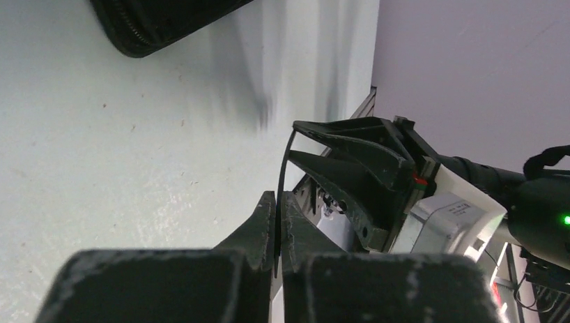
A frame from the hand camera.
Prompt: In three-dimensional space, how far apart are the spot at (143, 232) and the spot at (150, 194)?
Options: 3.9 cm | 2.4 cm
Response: 2.4 cm

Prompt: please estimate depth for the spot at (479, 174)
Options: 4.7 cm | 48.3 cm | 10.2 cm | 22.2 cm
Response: 22.2 cm

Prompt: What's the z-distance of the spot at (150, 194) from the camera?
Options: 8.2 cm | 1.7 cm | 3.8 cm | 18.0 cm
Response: 18.0 cm

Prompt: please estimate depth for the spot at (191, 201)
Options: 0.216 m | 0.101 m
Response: 0.216 m

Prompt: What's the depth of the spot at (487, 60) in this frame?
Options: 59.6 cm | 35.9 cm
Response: 59.6 cm

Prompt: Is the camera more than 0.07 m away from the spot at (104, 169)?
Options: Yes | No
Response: Yes

